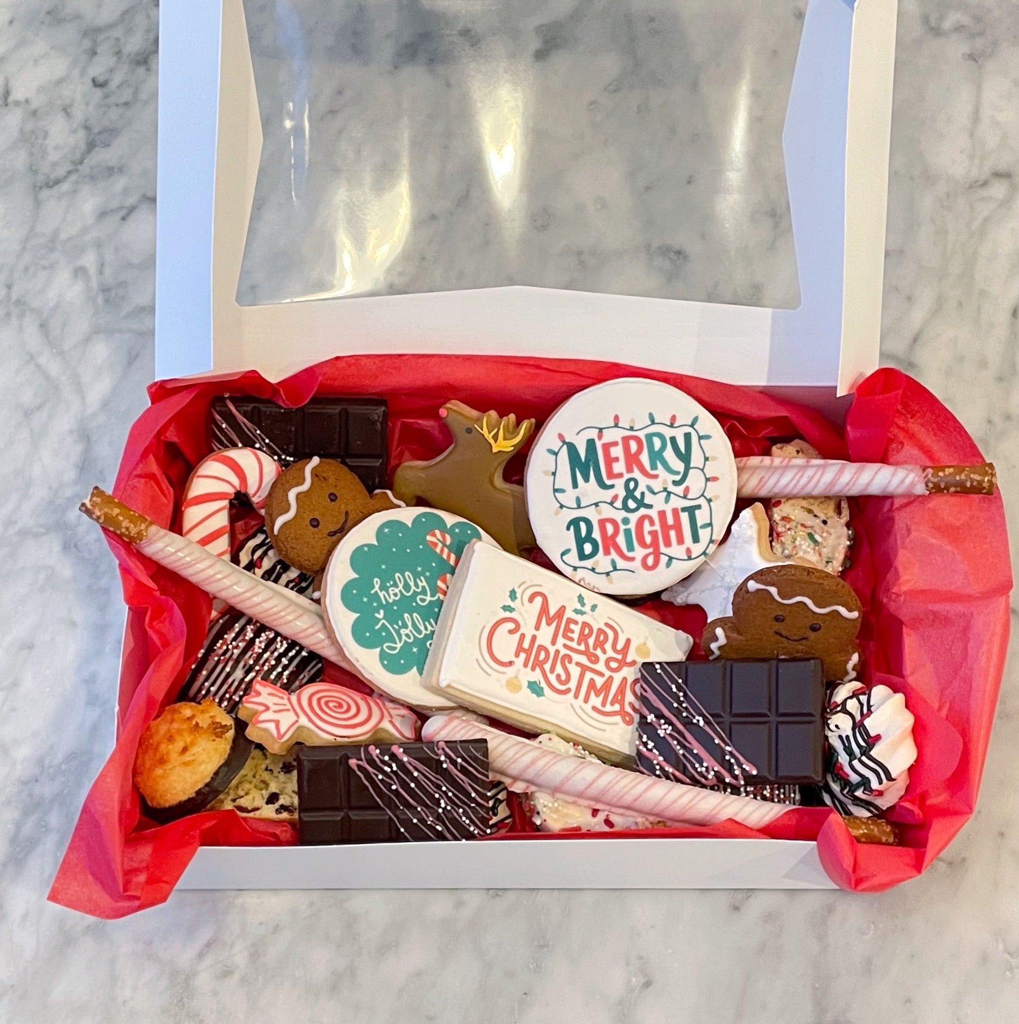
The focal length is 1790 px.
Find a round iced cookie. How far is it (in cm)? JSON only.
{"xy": [629, 485], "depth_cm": 67.8}
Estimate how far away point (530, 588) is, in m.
0.67
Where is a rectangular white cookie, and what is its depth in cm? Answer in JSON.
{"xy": [544, 652], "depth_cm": 66.1}
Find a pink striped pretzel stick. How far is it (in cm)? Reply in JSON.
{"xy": [599, 779], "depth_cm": 63.6}
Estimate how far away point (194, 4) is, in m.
0.62
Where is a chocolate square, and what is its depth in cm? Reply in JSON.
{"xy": [392, 792], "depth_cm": 62.7}
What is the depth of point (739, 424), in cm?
69.9
